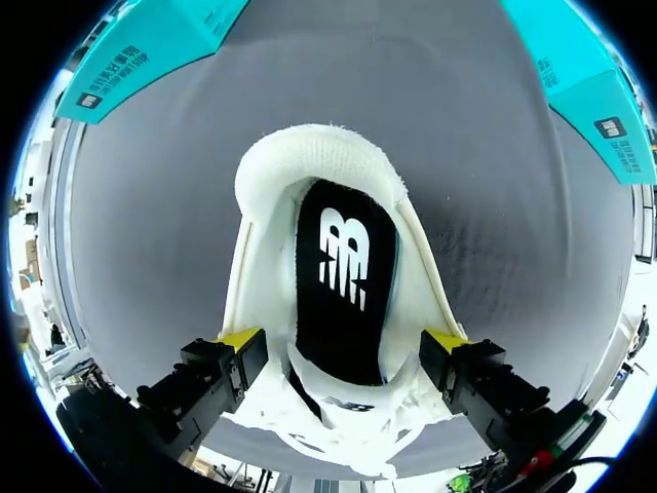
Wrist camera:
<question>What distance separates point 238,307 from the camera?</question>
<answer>About 0.092m from the camera.</answer>
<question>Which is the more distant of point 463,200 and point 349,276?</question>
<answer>Point 463,200 is the farther one.</answer>
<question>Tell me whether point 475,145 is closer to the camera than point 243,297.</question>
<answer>No.</answer>
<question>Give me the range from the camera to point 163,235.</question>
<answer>It's 0.164m away.</answer>
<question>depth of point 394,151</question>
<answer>0.150m.</answer>
